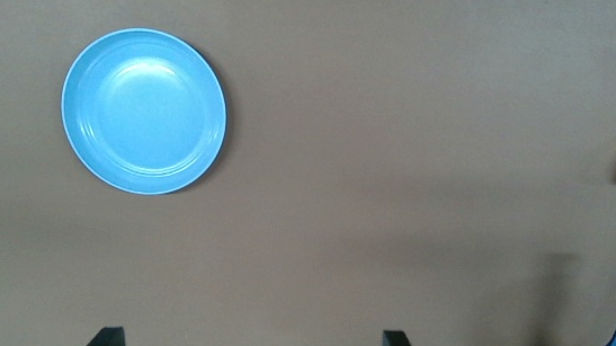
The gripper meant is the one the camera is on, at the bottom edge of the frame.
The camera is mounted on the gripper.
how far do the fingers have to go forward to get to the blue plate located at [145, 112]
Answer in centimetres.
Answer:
Around 39 centimetres to go.
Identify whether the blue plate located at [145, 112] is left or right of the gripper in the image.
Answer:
Left, judging by the image.
